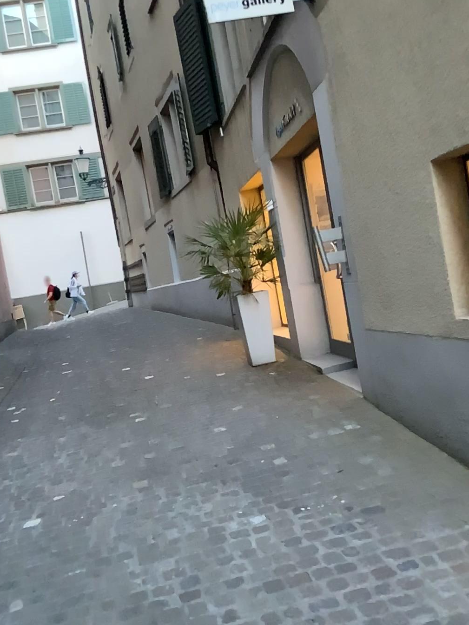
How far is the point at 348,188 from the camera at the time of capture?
4635 mm

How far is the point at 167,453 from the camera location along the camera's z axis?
4.61 meters

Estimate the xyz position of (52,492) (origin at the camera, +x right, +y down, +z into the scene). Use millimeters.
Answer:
(-1020, 1006, 4279)

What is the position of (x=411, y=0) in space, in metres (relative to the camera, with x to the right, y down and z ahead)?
(0.80, -1.41, 3.30)

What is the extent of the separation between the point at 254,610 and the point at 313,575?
281 millimetres

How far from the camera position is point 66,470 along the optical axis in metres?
4.63

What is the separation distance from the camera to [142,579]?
2.99 metres

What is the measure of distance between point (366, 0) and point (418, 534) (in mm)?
2644

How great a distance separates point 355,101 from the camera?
4215 mm

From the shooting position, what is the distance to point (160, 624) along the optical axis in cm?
264

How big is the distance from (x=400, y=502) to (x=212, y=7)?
3324 millimetres

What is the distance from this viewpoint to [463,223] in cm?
338

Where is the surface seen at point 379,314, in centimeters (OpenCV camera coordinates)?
(90, 1, 457)

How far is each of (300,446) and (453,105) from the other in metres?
2.12

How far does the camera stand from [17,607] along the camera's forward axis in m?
2.97

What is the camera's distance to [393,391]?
4515 mm

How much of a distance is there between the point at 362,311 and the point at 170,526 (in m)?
2.07
